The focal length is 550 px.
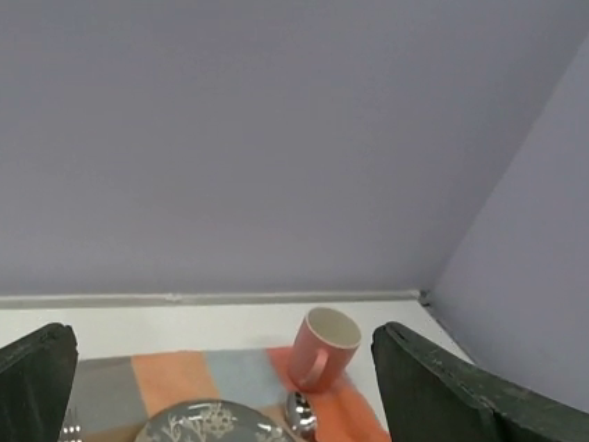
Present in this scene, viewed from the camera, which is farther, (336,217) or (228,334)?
(336,217)

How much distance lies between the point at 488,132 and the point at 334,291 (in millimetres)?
371

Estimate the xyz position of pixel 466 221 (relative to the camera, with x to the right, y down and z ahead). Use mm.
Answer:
(317, 3, 1046)

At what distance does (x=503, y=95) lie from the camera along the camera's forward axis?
2.947ft

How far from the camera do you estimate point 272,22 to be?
670mm

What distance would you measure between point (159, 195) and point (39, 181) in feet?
0.51

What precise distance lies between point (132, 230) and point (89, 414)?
0.870 ft

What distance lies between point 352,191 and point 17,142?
0.49m

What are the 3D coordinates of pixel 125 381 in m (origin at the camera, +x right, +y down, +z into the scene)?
(-0.207, 0.196, 0.637)

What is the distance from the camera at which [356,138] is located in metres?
0.82

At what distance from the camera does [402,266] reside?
1.05 meters

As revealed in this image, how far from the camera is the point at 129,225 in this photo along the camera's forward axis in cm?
73.8

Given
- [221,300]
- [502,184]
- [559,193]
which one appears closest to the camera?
[221,300]

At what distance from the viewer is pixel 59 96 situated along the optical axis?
0.60 metres

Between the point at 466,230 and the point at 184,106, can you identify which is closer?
the point at 184,106

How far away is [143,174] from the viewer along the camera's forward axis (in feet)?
2.31

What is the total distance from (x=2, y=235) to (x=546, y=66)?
0.84m

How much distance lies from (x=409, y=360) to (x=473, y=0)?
2.487ft

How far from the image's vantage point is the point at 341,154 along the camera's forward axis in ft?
2.72

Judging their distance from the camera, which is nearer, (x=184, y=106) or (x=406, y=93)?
(x=184, y=106)

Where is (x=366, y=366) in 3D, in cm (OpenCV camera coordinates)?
(11.0, 22.4, 83.4)

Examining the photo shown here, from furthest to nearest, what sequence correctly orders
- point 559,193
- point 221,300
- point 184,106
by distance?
point 559,193
point 221,300
point 184,106

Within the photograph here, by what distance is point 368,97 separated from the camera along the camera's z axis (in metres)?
0.79
